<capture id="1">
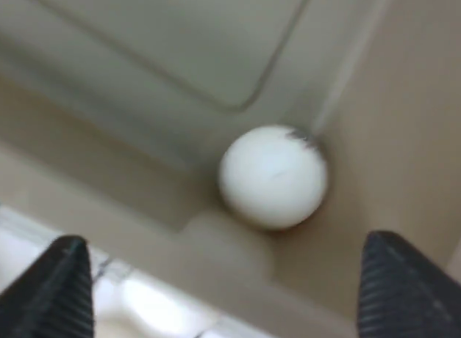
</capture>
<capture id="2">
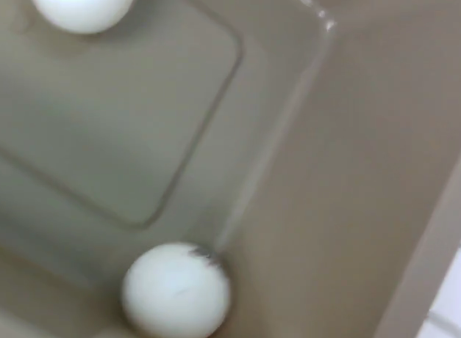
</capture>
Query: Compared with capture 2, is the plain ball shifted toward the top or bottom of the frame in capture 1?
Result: top
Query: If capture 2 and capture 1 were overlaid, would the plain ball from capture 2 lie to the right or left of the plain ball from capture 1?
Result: left
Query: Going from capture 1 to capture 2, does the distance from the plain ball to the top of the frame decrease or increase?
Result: increase
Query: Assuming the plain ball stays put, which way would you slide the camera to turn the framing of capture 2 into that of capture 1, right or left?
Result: left
